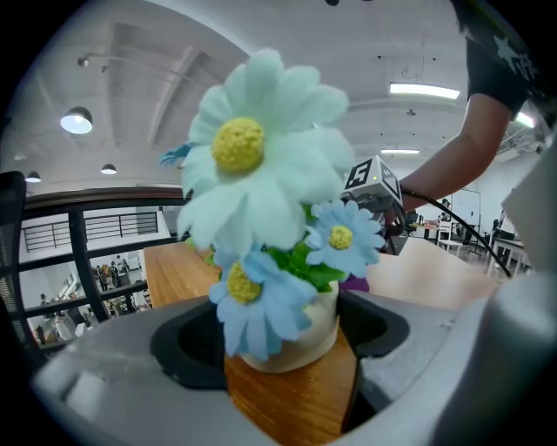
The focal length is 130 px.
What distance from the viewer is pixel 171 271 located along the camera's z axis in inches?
8.86

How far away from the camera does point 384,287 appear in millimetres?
184

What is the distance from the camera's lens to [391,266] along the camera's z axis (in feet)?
0.857

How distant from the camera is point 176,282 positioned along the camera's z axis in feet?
0.620

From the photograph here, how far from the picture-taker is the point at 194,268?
0.254 m

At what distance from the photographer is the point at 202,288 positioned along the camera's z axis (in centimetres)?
18.7

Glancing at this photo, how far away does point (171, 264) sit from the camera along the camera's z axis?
258 mm

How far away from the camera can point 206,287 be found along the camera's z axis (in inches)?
7.61
